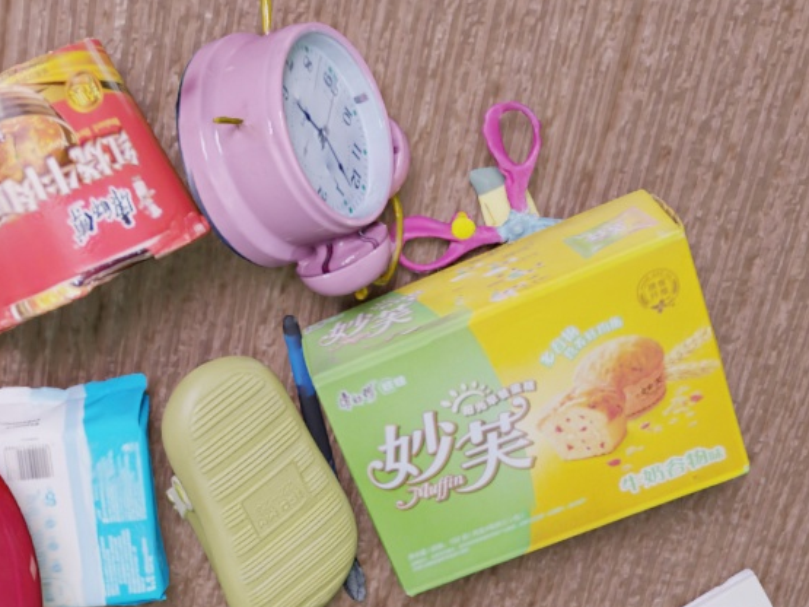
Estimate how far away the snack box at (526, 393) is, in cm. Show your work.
Endpoints: (343, 458), (712, 322)
True span ~ 22.0 cm
Apparent span = sqrt((712 - 343)**2 + (458 - 322)**2) = 393 px
Focal length ~ 1340 px
Depth = focal length * true span / apparent span = 1340 * 22.0 / 393 = 75.0 cm
